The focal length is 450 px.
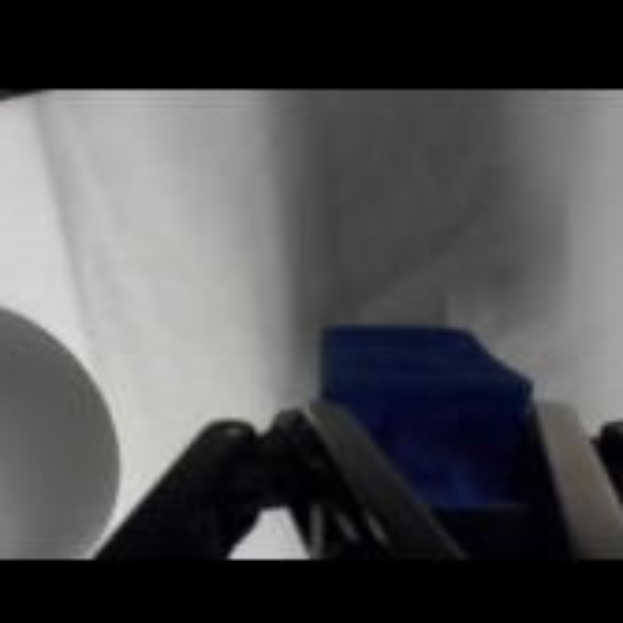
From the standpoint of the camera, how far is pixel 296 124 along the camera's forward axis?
21.7cm

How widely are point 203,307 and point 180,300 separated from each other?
0.040 ft

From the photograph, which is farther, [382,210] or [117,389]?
[117,389]

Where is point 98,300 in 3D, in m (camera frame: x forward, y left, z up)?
(0.236, 0.111, 0.006)

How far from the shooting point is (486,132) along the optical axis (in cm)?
20.9

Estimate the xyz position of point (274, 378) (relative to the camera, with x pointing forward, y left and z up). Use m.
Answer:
(0.232, 0.019, -0.035)

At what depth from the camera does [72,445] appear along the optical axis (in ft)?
0.741

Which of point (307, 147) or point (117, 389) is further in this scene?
point (117, 389)

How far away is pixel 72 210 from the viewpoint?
0.762 ft

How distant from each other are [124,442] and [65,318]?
0.074 meters

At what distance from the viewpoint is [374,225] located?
21.8 centimetres

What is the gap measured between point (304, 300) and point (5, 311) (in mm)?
160

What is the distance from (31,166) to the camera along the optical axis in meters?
0.232

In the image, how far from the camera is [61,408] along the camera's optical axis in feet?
0.743

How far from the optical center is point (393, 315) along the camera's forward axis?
0.222m

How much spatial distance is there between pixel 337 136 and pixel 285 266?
6.6 centimetres
